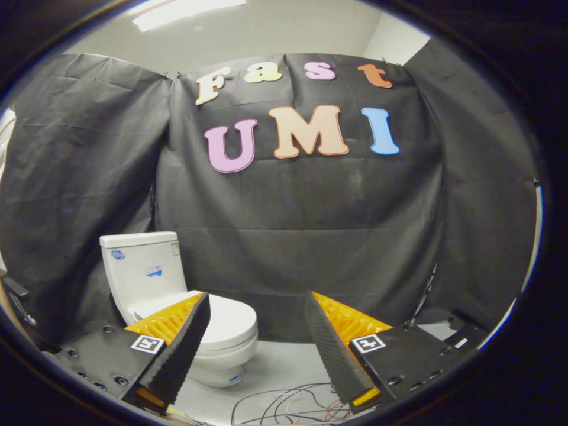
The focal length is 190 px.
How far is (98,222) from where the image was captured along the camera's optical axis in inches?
22.96

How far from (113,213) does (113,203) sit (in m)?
0.06

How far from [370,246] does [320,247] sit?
0.23m

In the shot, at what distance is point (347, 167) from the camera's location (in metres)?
0.82

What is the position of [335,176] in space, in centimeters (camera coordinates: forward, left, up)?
(82.5, -22.8, 18.4)

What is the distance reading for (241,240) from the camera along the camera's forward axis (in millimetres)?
896

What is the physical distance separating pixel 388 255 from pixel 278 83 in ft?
3.76

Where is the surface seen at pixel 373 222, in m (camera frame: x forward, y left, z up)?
(0.823, -0.409, -0.044)

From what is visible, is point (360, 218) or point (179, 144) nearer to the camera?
point (360, 218)

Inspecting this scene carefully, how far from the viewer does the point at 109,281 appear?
45.2cm

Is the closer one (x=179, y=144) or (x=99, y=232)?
(x=99, y=232)

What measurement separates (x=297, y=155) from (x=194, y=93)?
0.87 meters

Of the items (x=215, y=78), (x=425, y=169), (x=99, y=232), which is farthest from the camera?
(x=215, y=78)

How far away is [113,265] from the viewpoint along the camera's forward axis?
445 millimetres

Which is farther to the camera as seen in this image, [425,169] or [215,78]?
[215,78]

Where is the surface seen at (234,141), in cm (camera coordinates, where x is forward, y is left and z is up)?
(88.9, 23.9, 41.3)

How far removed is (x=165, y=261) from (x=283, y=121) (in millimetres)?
884

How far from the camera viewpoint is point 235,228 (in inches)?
35.50

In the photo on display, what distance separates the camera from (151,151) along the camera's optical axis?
2.831 feet

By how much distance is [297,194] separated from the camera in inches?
33.79

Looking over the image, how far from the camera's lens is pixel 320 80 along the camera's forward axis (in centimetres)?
80.7

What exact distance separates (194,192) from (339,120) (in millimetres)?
844

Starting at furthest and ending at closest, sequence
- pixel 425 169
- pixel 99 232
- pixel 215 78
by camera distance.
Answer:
pixel 215 78, pixel 425 169, pixel 99 232
